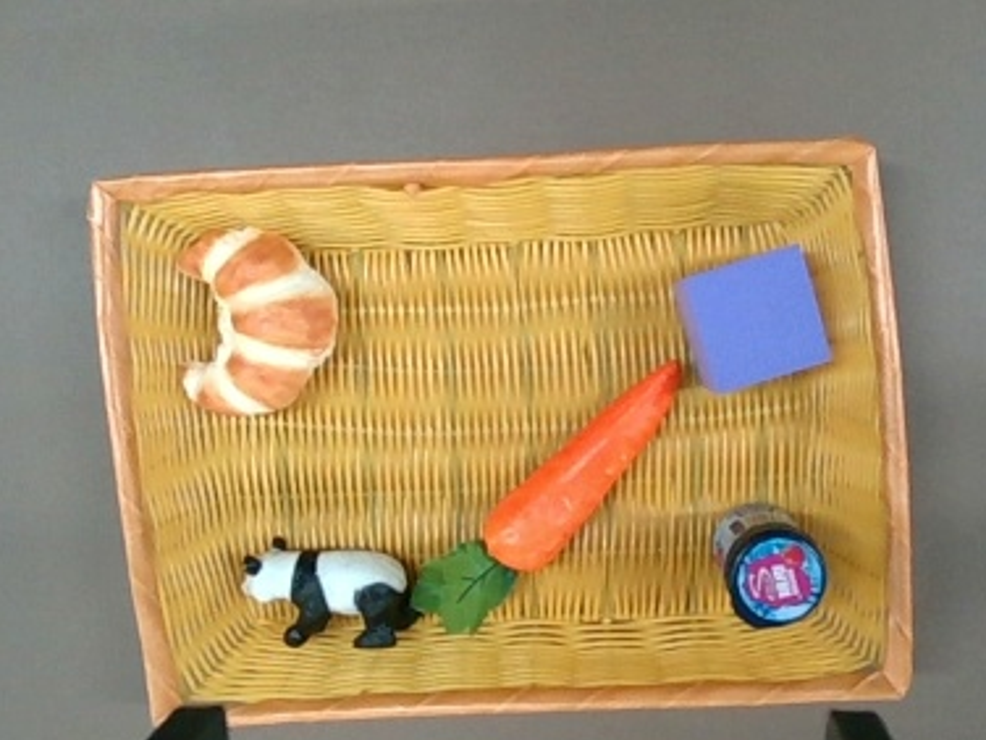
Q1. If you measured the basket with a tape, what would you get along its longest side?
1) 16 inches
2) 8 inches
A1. 1)

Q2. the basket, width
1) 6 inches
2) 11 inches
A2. 2)

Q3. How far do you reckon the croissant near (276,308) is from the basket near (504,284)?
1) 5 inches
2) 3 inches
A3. 1)

